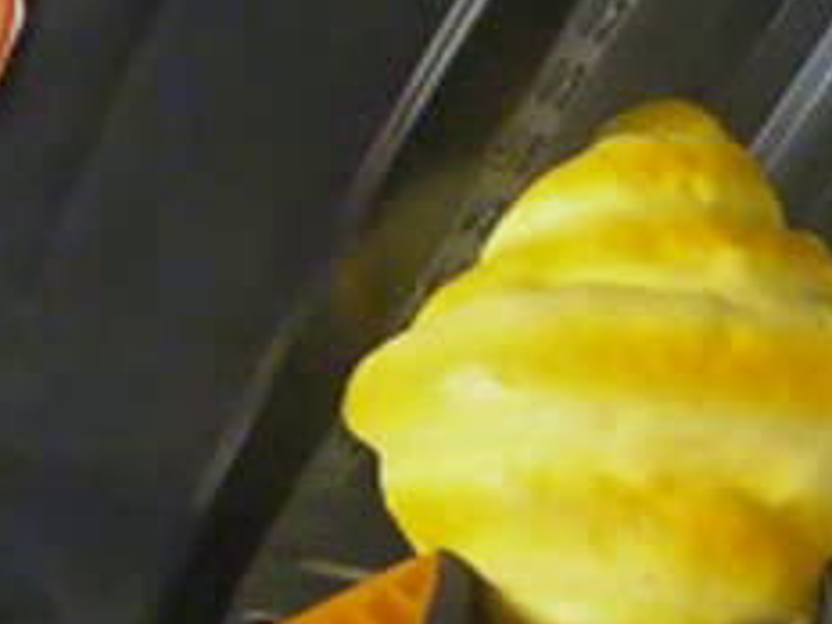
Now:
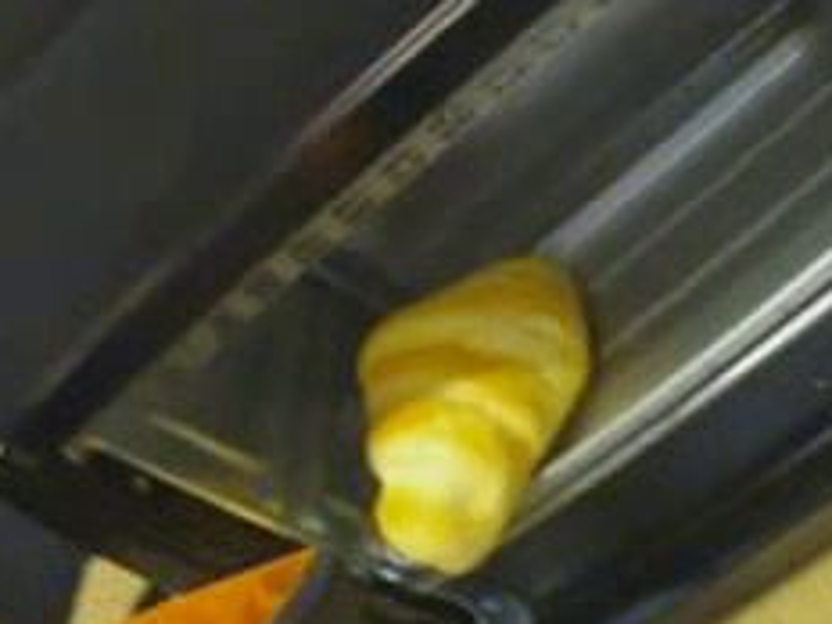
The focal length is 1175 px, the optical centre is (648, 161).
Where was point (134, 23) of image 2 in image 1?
[157, 115]
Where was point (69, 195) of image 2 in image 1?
[158, 306]
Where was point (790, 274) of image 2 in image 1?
out of view
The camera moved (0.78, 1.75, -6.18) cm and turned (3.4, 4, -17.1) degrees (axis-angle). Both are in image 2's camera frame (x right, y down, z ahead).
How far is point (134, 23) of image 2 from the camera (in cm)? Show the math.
In image 1: (157, 115)
Lens distortion: too large to triangulate
Depth ≈ 75.9 cm
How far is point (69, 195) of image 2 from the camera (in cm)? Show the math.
In image 1: (158, 306)
Lens distortion: too large to triangulate
Depth ≈ 79.0 cm
